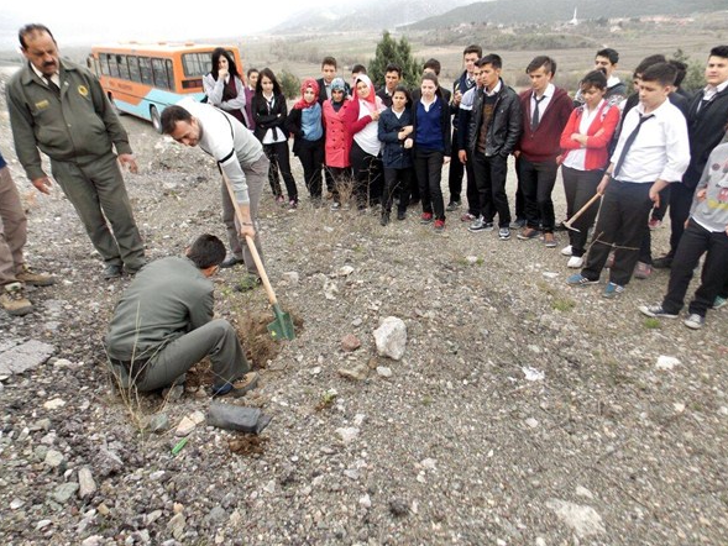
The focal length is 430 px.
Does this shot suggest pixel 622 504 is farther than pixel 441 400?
No

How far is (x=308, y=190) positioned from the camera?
5.77 metres

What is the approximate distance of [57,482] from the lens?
2022 mm

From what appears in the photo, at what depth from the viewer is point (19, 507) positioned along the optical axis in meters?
1.88

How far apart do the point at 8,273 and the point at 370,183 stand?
11.3 ft

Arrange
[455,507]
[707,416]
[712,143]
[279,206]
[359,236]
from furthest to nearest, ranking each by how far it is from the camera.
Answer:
[279,206] > [359,236] > [712,143] > [707,416] > [455,507]

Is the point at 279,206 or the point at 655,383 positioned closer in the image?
the point at 655,383

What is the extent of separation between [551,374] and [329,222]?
9.57ft

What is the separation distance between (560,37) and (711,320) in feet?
150

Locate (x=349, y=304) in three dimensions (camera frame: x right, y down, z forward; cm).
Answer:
(-12, 25, 348)

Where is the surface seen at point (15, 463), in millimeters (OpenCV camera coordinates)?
(-1659, 908, 2062)

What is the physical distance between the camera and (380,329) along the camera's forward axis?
2.96 metres

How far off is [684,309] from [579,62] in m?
27.5

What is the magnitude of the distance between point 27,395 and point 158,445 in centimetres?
90

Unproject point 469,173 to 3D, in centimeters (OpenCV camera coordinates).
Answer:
(120, -114, 496)

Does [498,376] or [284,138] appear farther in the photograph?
[284,138]

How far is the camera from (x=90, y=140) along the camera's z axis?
3288 millimetres

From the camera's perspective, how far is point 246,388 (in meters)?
2.64

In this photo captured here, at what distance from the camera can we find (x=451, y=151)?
192 inches

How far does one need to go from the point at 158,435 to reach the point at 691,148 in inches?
172

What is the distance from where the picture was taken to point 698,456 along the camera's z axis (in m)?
2.32

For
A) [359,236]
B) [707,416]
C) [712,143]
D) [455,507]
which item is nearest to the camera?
[455,507]

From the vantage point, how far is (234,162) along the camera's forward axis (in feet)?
9.83
